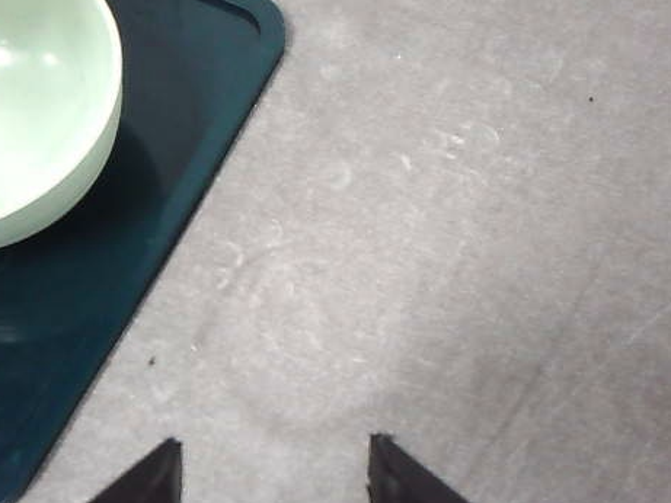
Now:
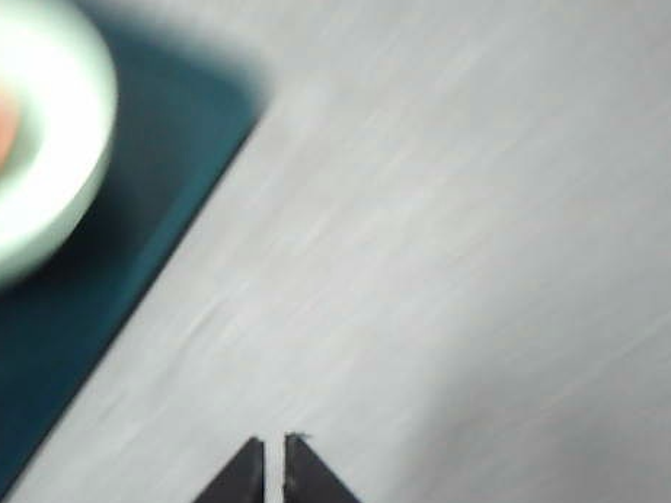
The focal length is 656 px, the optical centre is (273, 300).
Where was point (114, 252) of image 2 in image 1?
[138, 203]
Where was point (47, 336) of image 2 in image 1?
[73, 296]
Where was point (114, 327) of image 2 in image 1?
[142, 284]
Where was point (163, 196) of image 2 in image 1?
[187, 141]
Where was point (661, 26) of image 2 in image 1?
out of view
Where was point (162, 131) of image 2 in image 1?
[181, 68]
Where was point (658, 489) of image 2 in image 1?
out of view
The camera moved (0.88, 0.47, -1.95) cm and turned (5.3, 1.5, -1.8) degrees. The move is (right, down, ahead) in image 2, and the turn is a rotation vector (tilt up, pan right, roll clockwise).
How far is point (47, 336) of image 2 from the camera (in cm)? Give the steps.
In image 1: (73, 296)
Lens distortion: small
Corrected for the turn = (73, 296) rotated by (-5.3, -1.5, 1.8) degrees = (53, 350)
Parallax in y = 350 - 336 = 14 px
Pixels from centre = 350 - 300 = 50 px
Depth = (focal length · move down - pixels from centre · move ahead) / parallax = (656 · 0.47 - 50 · (-1.95)) / 14 = (308.32 - (-97.5)) / 14 = 405.82 / 14 = 29.0 cm
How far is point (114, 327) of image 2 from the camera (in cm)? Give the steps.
In image 1: (142, 284)
Lens distortion: small
Corrected for the turn = (142, 284) rotated by (-5.3, -1.5, 1.8) degrees = (123, 340)
Parallax in y = 340 - 327 = 13 px
Pixels from centre = 340 - 300 = 40 px
Depth = (focal length · move down - pixels from centre · move ahead) / parallax = (656 · 0.47 - 40 · (-1.95)) / 13 = (308.32 - (-78)) / 13 = 386.32 / 13 = 29.7 cm
